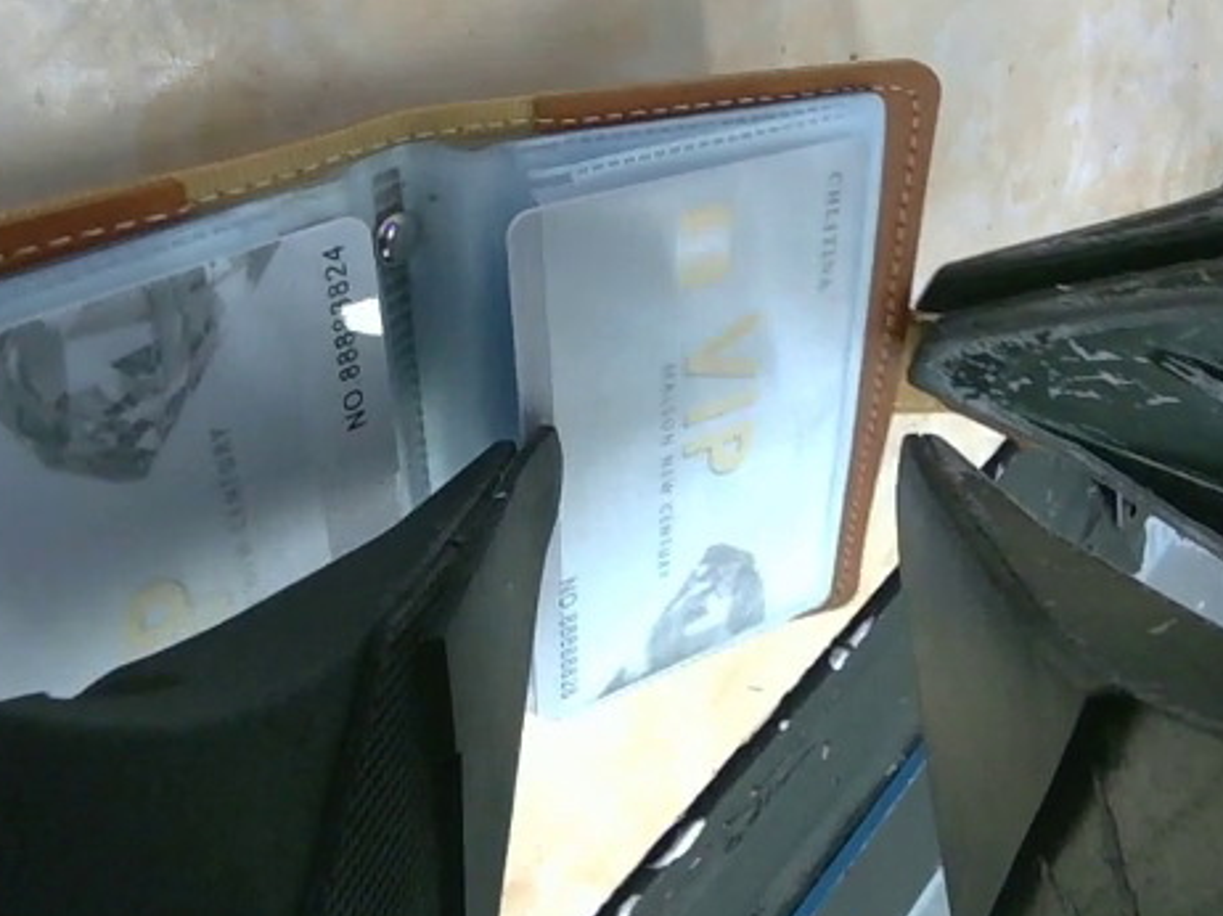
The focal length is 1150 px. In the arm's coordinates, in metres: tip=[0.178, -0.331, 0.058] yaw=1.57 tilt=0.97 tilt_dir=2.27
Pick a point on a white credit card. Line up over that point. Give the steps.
White credit card: at (104, 467)
Spot straight below the gripper: (647, 435)
Offset right in the image ≈ -0.065 m
Offset up in the image ≈ 0.014 m, ignoring height (the point only appears below the landing spot because of the viewpoint)
Image right, in the arm's axes = (cos(yaw), sin(yaw)) = (cos(1.57), sin(1.57)) = (0.001, 1.000)
Image up, in the arm's axes = (-sin(yaw), cos(yaw)) = (-1.000, 0.001)
Move = offset right × image right + offset up × image up = -0.065 × (0.001, 1.000) + 0.014 × (-1.000, 0.001) = (-0.014, -0.065) m
New position = tip + move = (0.178, -0.331) + (-0.014, -0.065) = (0.164, -0.396) m
Length of the move = √((-0.014)² + (-0.065)²) = 0.066 m
Already lined up (within 0.02 m)? 0.066 ≥ 0.02, so no
